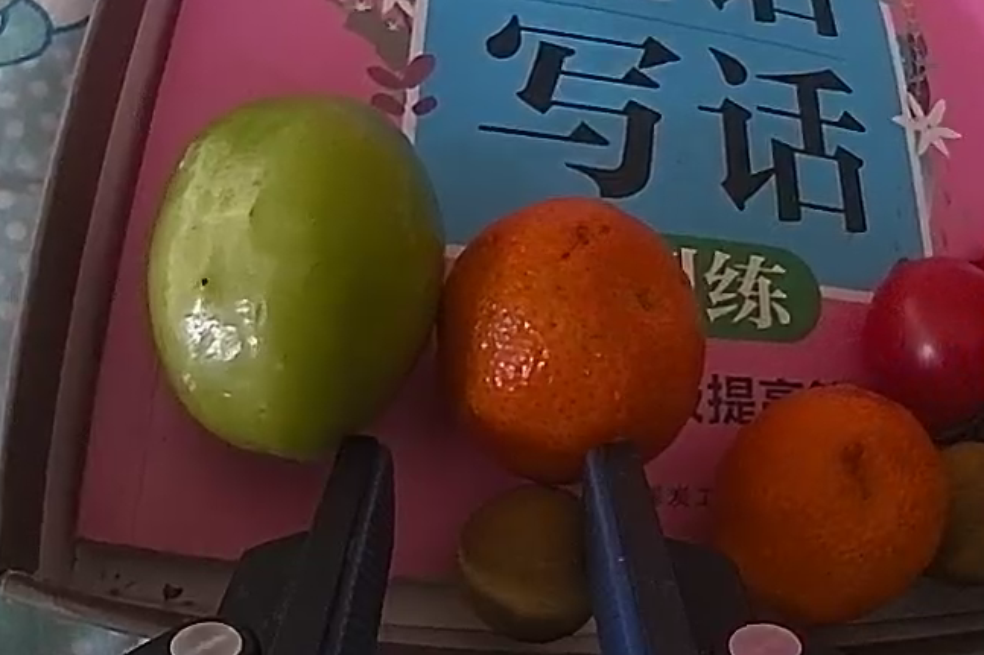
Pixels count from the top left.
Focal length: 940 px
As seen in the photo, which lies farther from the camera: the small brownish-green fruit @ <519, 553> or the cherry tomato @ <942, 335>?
The cherry tomato
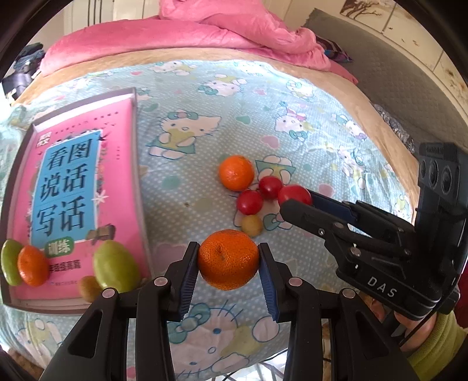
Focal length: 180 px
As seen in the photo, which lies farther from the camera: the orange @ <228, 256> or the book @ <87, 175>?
The book
